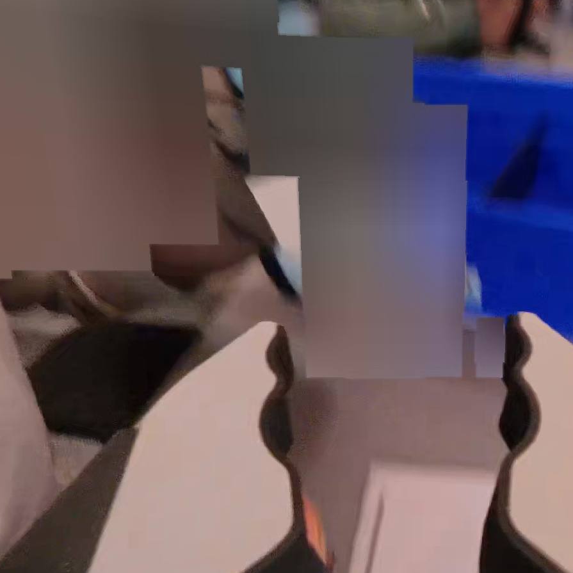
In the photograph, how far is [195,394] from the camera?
103 millimetres

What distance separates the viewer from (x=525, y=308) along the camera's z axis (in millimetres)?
323

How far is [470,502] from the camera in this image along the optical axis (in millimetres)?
248

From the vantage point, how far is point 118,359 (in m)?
0.460

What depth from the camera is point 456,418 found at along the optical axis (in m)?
0.295

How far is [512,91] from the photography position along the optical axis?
0.436 metres

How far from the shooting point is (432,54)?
0.781 meters
